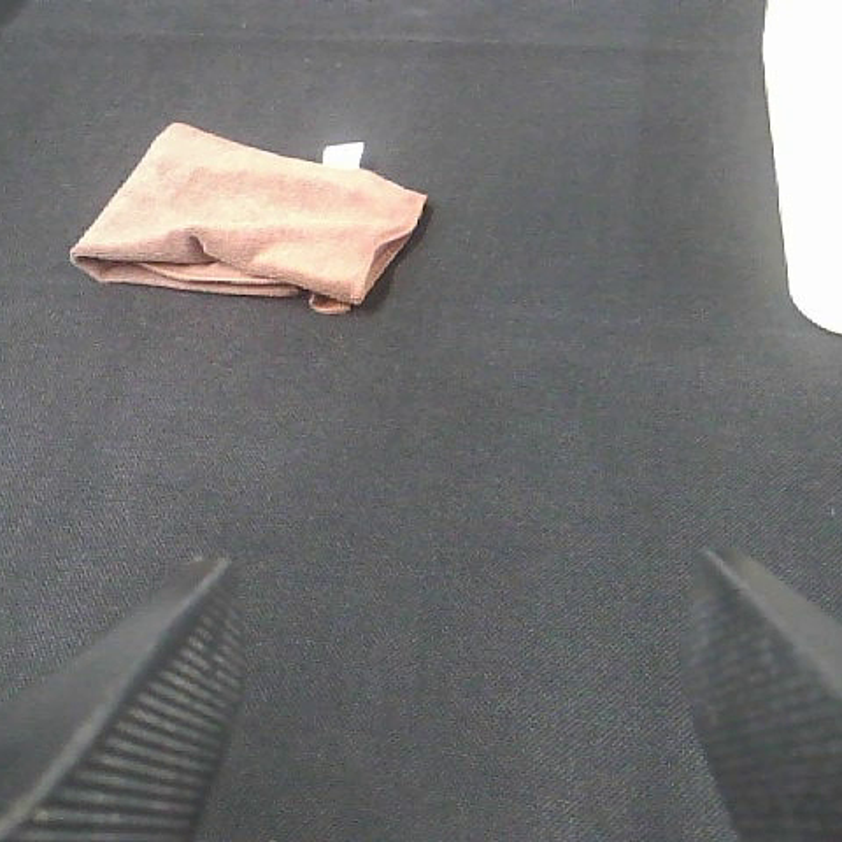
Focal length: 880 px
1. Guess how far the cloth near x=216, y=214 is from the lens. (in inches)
21
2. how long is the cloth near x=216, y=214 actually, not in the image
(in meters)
0.18
